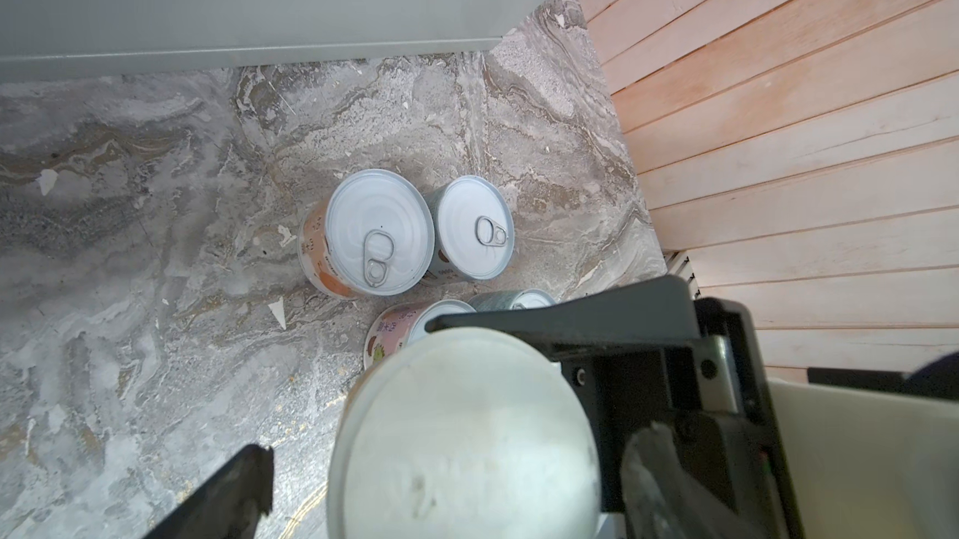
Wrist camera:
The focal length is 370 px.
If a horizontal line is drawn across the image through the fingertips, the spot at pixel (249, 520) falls below it.
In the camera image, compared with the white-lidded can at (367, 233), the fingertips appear lower.
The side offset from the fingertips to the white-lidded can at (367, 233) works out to 4 cm to the left.
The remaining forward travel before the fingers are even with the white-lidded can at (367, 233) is 15 cm.
